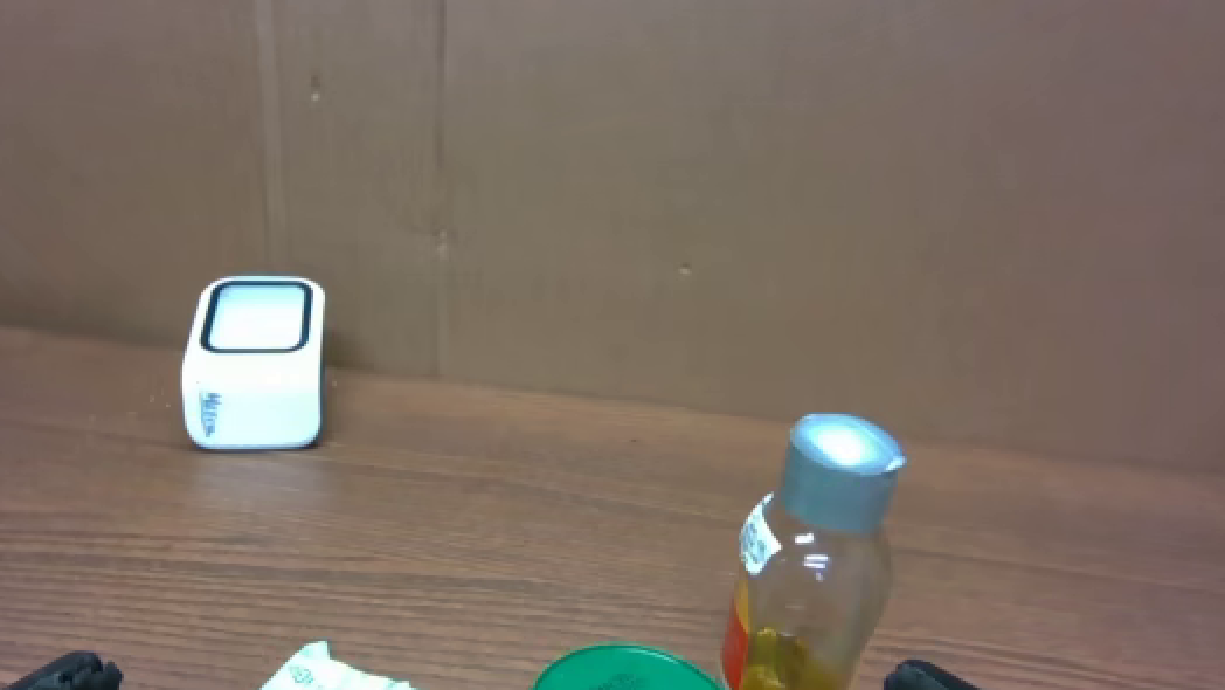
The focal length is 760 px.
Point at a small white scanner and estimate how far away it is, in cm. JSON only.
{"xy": [251, 366], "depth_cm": 50.2}
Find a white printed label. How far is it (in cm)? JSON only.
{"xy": [760, 546], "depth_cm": 22.9}
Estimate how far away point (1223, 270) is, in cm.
51.0
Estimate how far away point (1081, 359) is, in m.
0.55
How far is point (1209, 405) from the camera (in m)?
0.55
